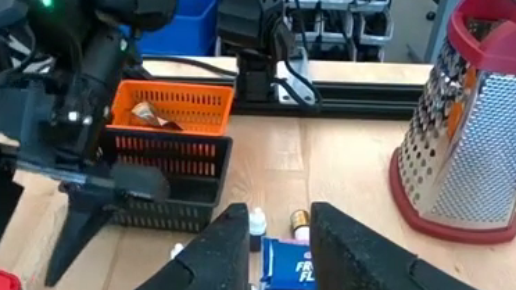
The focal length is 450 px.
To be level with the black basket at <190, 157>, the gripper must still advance 37.6 centimetres.
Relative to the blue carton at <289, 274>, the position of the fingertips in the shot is higher.
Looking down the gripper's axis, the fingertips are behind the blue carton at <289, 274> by 12.2 centimetres.
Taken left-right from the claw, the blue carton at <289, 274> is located 2.2 centimetres to the right.
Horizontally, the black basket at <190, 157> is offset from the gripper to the left.
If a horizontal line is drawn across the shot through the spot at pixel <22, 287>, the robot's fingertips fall above it.
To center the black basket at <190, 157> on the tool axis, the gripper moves 5.9 centimetres to the left and 13.7 centimetres down.
